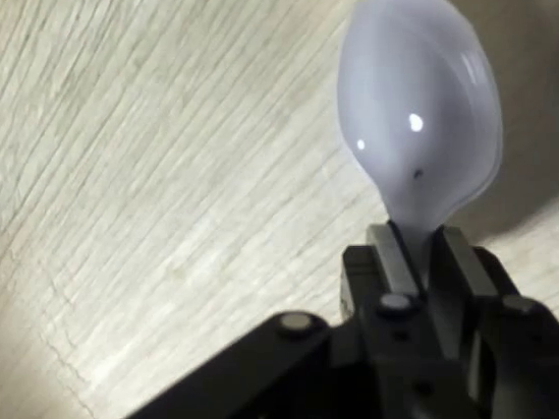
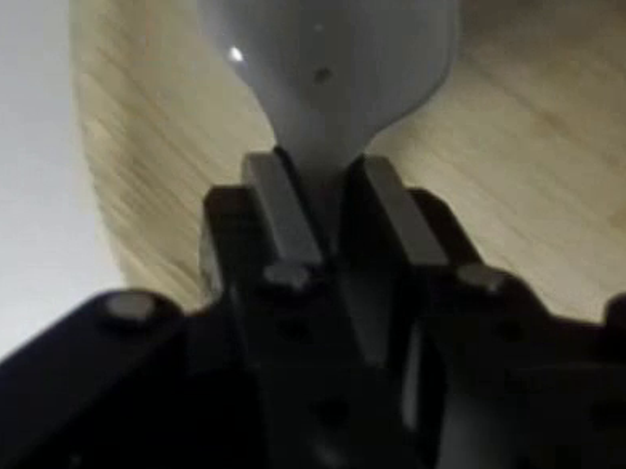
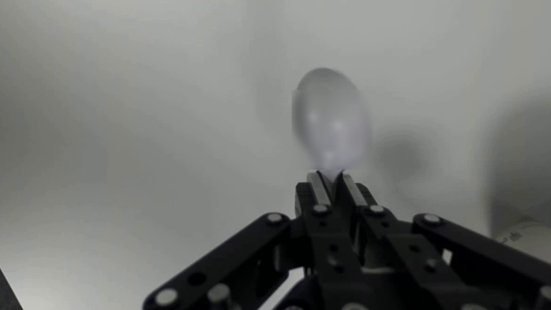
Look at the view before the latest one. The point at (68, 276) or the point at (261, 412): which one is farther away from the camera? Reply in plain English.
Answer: Of the point at (68, 276) and the point at (261, 412), the camera is farther from the point at (68, 276).
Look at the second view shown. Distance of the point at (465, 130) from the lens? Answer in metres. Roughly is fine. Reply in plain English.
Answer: In camera coordinates, the point at (465, 130) has a depth of 0.22 meters.
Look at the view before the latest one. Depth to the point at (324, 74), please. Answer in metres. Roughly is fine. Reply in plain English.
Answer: The photo places the point at (324, 74) at a depth of 0.17 meters.
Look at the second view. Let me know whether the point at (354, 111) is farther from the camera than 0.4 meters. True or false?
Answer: False
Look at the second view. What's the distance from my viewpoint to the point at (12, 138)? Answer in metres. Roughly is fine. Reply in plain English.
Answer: Along the camera's viewing axis, the point at (12, 138) is 0.23 meters out.
